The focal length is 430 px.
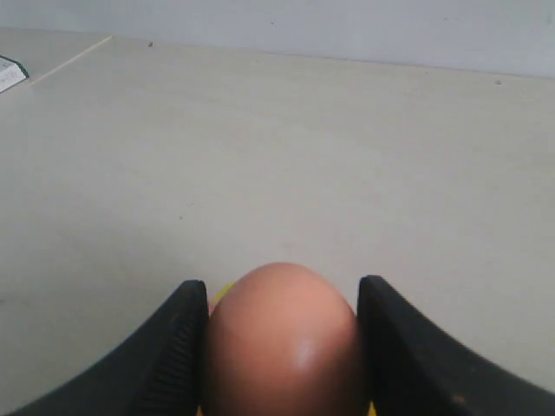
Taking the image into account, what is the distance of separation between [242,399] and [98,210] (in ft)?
0.92

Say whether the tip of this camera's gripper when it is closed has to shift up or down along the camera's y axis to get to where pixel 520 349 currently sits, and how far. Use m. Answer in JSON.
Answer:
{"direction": "down", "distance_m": 0.032}

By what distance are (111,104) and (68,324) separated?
0.969ft

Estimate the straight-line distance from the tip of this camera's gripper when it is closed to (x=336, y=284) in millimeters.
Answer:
112

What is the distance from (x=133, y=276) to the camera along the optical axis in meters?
0.27

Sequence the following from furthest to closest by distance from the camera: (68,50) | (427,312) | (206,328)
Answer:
(68,50), (427,312), (206,328)

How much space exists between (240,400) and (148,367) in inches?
1.03

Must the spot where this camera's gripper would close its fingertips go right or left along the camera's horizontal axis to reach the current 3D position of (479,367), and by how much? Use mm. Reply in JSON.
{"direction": "right", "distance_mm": 33}

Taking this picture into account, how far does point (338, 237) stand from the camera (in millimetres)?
250

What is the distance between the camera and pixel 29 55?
2.336 ft

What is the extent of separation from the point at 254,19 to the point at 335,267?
12.52 inches

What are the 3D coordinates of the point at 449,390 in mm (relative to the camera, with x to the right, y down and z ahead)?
(26, 30, 66)

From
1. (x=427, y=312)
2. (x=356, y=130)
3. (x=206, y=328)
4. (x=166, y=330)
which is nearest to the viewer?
(x=166, y=330)

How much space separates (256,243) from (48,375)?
133 mm

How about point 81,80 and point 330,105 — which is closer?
point 330,105

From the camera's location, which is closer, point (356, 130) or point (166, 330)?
point (166, 330)

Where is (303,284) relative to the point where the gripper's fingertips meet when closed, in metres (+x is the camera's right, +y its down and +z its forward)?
(0.005, -0.010, -0.013)

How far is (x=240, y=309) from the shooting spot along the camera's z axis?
103 mm

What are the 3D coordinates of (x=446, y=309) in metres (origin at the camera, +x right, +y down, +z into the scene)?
(0.079, 0.055, 0.201)

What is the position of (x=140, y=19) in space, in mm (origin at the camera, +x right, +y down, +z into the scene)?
(-186, -237, 592)

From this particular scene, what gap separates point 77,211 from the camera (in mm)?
344

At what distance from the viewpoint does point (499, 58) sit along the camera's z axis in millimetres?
322

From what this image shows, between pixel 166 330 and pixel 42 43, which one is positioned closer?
pixel 166 330

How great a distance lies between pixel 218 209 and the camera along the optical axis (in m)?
0.30

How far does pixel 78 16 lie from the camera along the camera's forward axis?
2.293 ft

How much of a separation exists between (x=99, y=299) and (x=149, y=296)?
0.04 metres

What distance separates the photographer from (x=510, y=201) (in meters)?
0.24
